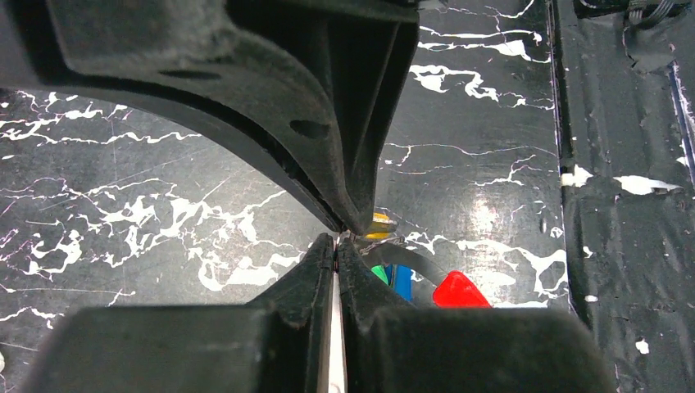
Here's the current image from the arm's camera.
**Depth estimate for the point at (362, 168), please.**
121 mm

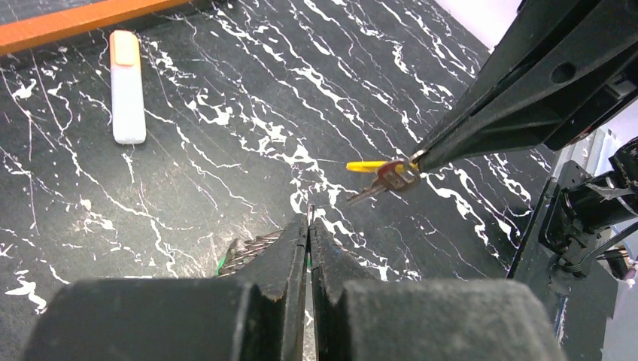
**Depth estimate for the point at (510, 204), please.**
406 mm

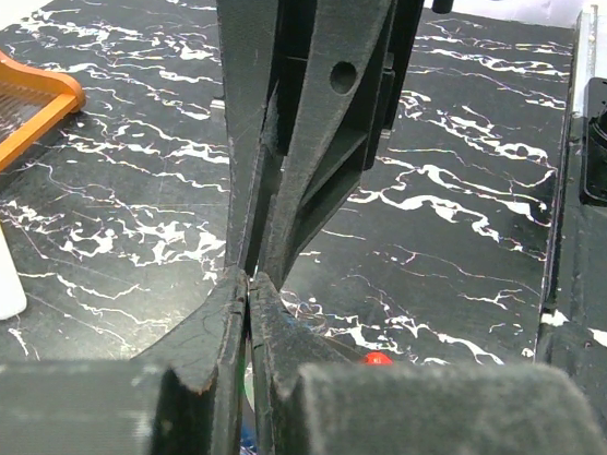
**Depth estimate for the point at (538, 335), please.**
335 mm

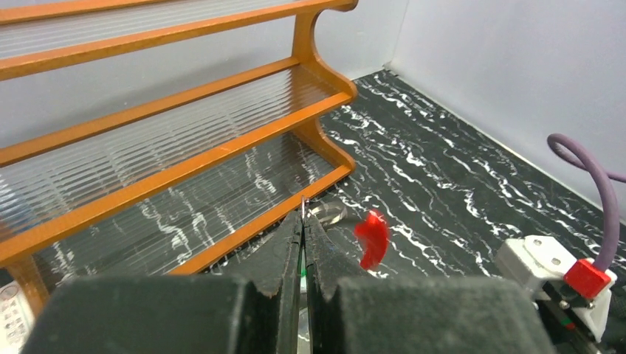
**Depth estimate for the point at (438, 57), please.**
834 mm

